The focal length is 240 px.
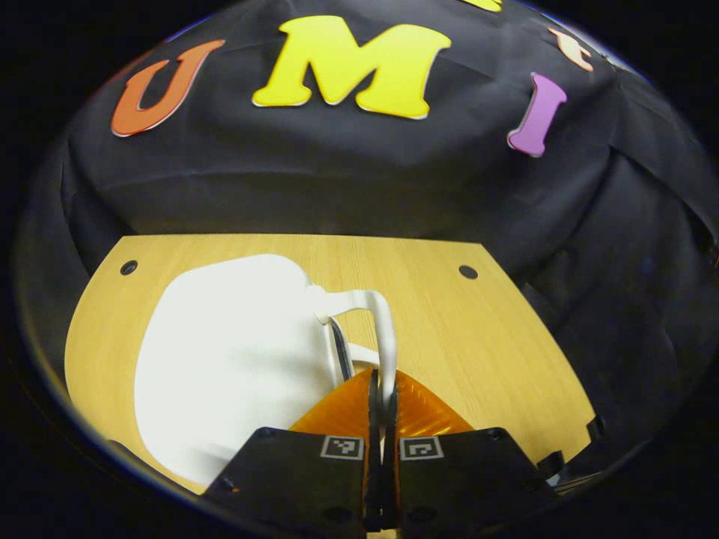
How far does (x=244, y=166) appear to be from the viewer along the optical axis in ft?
1.34

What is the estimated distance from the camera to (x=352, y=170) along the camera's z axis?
45.5 cm

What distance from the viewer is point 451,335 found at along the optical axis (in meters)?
0.41

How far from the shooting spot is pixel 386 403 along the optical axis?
10.2 cm

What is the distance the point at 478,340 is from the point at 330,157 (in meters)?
0.51

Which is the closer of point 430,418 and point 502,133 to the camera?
point 430,418

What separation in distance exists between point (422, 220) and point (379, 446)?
0.57 metres

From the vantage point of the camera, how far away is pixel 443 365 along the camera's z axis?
1.158ft

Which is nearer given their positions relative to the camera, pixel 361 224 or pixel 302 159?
pixel 302 159

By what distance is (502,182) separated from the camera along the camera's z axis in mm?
501

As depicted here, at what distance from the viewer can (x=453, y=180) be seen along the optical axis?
493mm

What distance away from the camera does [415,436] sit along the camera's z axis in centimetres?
6.9

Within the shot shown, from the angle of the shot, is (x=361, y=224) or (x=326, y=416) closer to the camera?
(x=326, y=416)

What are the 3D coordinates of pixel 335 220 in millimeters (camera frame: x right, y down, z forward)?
(-59, -130, 543)

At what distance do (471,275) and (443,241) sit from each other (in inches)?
5.81

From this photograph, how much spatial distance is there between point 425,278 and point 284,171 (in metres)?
0.41

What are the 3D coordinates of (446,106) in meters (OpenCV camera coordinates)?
(0.165, -0.389, 0.359)

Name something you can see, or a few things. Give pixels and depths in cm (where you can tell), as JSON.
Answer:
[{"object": "lid", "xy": [231, 360]}, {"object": "table", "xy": [478, 337], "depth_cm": 40.5}]
